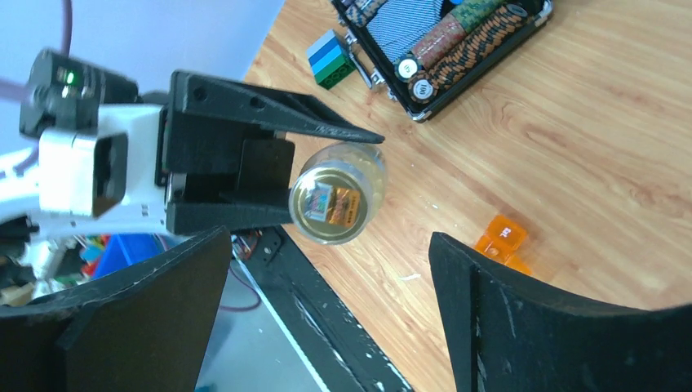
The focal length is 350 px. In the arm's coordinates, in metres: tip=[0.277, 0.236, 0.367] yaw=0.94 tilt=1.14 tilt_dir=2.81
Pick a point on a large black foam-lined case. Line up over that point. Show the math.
Large black foam-lined case: at (421, 112)
Where the gripper would land: (355, 238)
Gap right in the image ≈ -0.071 m (measured in the arm's xy plane; from this camera angle, the point appears right of the landing spot)
Gap up in the image ≈ 0.184 m
Image right, in the arm's axes = (cos(yaw), sin(yaw)) = (cos(0.94), sin(0.94)) = (0.590, 0.808)
Image up, in the arm's axes = (-sin(yaw), cos(yaw)) = (-0.808, 0.590)
Move = gap right × image right + gap up × image up = -0.071 × (0.590, 0.808) + 0.184 × (-0.808, 0.590) = (-0.191, 0.051) m
Goal = tip + move = (0.277, 0.236) + (-0.191, 0.051) = (0.086, 0.287) m
Distance to move = √((-0.191)² + 0.051²) = 0.198 m
Lined up before moving (within 0.02 m)? 0.198 ≥ 0.02, so no
